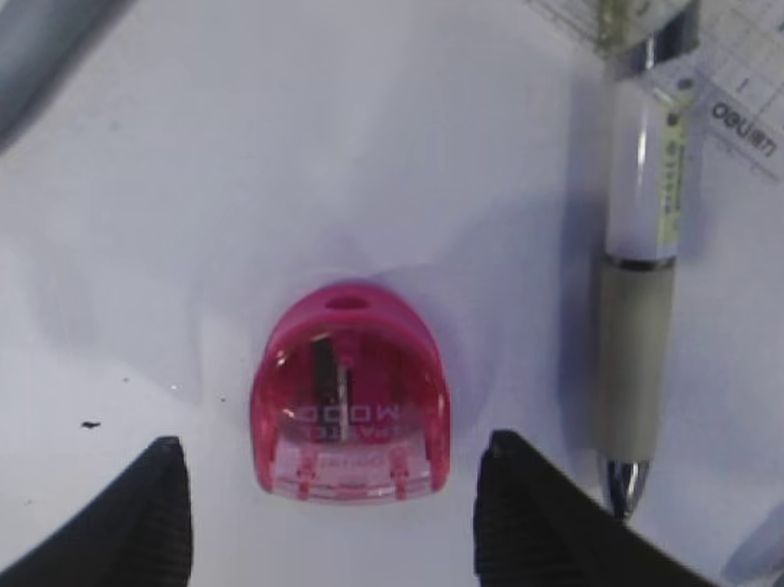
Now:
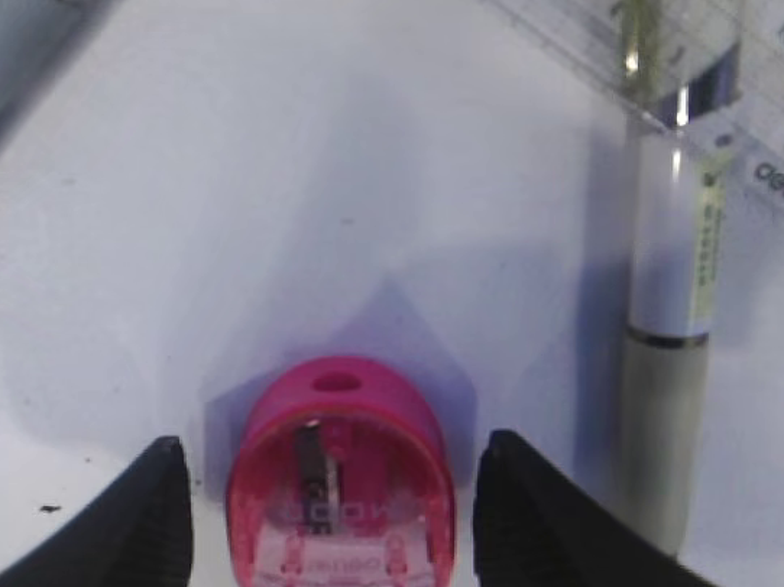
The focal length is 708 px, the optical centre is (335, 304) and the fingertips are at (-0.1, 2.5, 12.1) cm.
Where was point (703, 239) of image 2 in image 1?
[668, 172]
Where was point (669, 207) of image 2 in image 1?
[638, 145]
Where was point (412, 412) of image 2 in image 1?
[413, 327]
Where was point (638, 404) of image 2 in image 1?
[614, 325]
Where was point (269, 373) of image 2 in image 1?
[288, 300]
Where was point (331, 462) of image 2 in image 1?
[341, 370]
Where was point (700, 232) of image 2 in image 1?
[666, 165]
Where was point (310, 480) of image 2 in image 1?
[322, 390]
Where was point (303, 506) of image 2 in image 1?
[317, 409]
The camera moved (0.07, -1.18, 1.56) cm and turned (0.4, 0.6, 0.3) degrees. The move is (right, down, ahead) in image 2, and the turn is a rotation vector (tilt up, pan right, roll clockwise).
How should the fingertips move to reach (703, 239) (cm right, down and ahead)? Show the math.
Match in image 1: (668, 172)
Lens distortion: small
Corrected for the turn = (668, 172) rotated by (-0.4, -0.6, -0.3) degrees = (658, 176)
Shift in y = 176 - 239 = -63 px
Pixels from centre = 176 - 304 = -128 px
Depth = (focal length * move down - pixels from centre * move ahead) / shift = (708 * (-1.18) - (-128) * 1.56) / (-63) = (-835.44 - (-199.68)) / (-63) = -635.76 / (-63) = 10.1 cm
Right of the camera = (x - centre x) * depth / focal length = (703 - 335) * 10.1 / 708 = 5.2 cm
Down from the camera = (y - centre y) * depth / focal length = (239 - 304) * 10.1 / 708 = -0.9 cm
Offset = (right, down, depth) - fingertips = (5.2, -0.9, 10.1) - (-0.1, 2.5, 12.1) = (5.3, -3.4, -2.0) cm
Would closing now pinch that exact spot? no
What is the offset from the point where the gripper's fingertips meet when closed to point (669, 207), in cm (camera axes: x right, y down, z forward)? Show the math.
Match in image 1: (638, 145)
Lens distortion: small
Corrected for the turn = (638, 145) rotated by (-0.4, -0.6, -0.3) degrees = (628, 149)
Shift in y = 149 - 207 = -58 px
Pixels from centre = 149 - 304 = -155 px
Depth = (focal length * move down - pixels from centre * move ahead) / shift = (708 * (-1.18) - (-155) * 1.56) / (-58) = (-835.44 - (-241.8)) / (-58) = -593.64 / (-58) = 10.2 cm
Right of the camera = (x - centre x) * depth / focal length = (669 - 335) * 10.2 / 708 = 4.8 cm
Down from the camera = (y - centre y) * depth / focal length = (207 - 304) * 10.2 / 708 = -1.4 cm
Offset = (right, down, depth) - fingertips = (4.8, -1.4, 10.2) - (-0.1, 2.5, 12.1) = (4.9, -3.9, -1.9) cm
Would closing now pinch that exact spot? no
